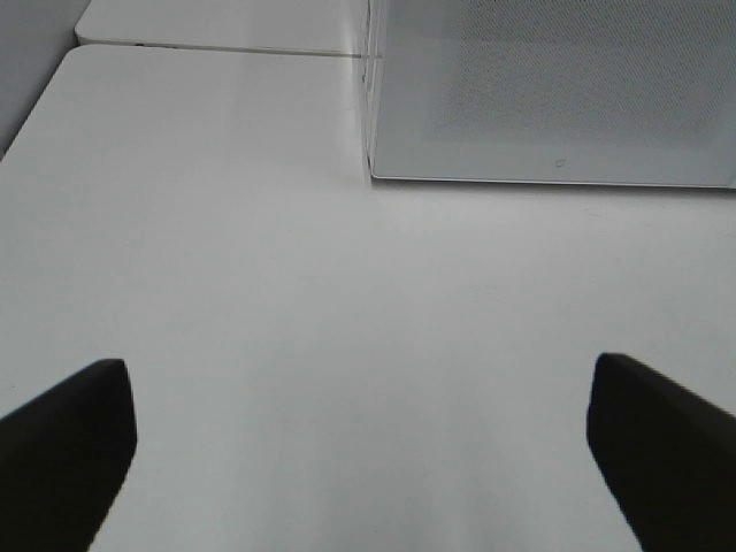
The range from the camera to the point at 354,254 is 48 centimeters.
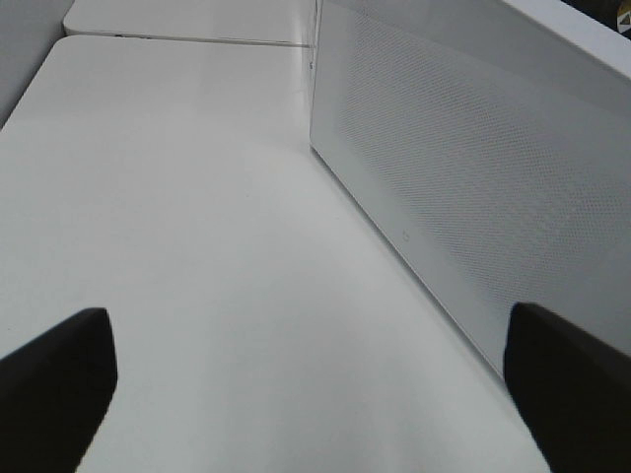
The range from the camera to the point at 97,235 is 44 centimeters.
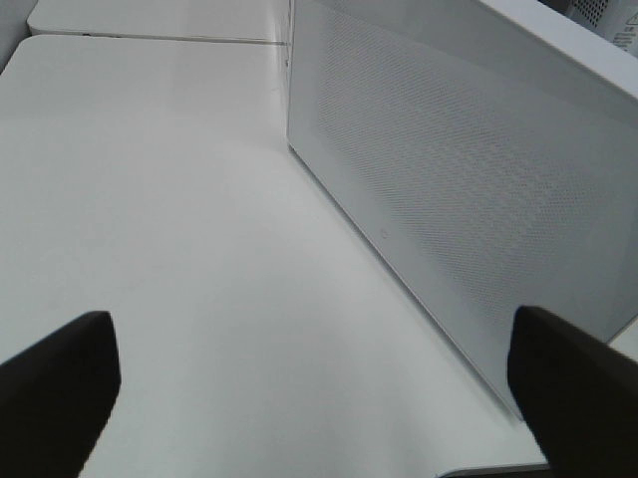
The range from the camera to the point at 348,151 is 44 centimeters.
